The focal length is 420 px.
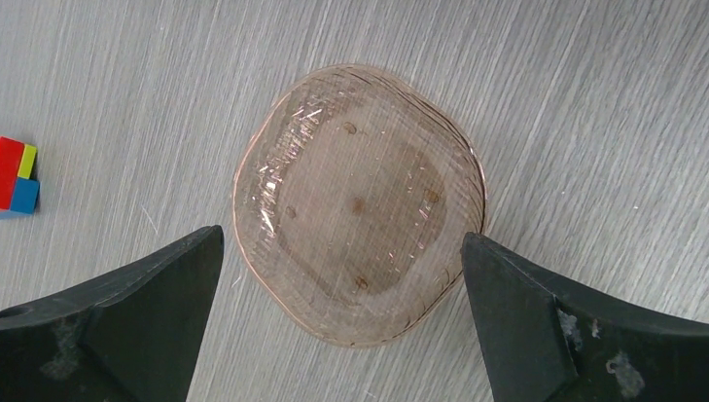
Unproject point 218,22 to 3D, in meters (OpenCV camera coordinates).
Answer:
(-0.096, -0.125, 0.291)

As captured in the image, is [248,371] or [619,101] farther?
[248,371]

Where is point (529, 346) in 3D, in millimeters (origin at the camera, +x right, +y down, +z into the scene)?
(40, 33, 97)

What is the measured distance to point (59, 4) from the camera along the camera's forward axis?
37.0 cm

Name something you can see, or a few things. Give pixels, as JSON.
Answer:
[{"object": "clear pinkish glass dish", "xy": [361, 184]}]

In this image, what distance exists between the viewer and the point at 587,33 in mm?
196

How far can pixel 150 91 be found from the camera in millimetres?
322

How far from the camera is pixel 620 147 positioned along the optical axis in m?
0.192

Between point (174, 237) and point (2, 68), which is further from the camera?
point (2, 68)

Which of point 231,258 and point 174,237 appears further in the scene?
point 174,237

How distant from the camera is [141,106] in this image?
0.326 meters

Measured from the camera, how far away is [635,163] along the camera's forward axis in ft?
0.622

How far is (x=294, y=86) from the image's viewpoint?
26.5cm

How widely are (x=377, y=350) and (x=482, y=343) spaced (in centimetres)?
12.4

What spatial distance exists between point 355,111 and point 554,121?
10.7cm

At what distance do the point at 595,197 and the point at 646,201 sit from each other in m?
0.020

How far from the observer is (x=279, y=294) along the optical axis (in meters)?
0.273

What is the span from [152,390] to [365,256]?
0.158 metres
